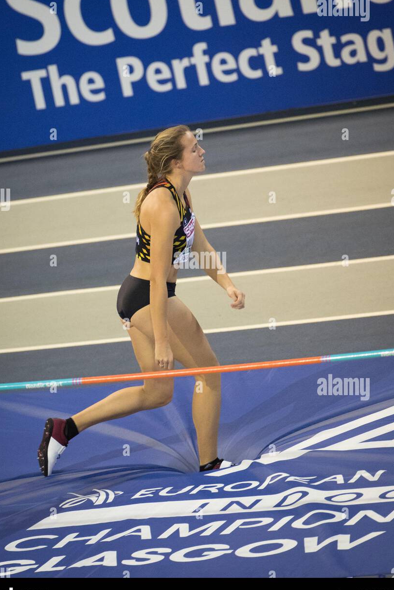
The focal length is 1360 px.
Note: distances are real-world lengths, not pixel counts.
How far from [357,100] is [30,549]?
457 cm

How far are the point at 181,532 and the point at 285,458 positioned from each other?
96cm

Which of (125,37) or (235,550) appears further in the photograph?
(125,37)

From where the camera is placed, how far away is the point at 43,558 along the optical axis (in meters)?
4.05

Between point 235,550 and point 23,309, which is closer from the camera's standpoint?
point 235,550

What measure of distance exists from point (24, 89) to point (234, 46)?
1305 mm

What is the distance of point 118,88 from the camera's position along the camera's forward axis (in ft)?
26.8

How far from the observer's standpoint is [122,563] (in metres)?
3.87

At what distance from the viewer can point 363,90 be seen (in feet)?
26.2

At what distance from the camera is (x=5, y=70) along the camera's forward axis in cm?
823

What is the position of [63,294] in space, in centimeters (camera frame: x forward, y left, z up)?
(882, 87, 0)

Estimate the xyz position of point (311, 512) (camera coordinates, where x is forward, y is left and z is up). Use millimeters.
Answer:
(4165, -351, -669)

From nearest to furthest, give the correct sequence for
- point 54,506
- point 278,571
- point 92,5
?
point 278,571 → point 54,506 → point 92,5

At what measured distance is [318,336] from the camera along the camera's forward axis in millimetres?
8383

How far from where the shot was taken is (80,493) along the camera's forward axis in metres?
4.97

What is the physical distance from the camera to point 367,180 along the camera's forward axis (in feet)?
27.2

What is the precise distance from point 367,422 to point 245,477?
83 cm

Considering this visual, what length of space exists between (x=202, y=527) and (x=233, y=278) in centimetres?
449

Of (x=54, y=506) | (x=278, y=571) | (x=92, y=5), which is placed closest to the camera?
(x=278, y=571)

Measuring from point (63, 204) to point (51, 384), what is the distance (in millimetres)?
3574

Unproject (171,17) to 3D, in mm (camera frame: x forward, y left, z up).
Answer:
(7964, 150, 1635)

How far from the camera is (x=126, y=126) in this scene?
27.1 feet
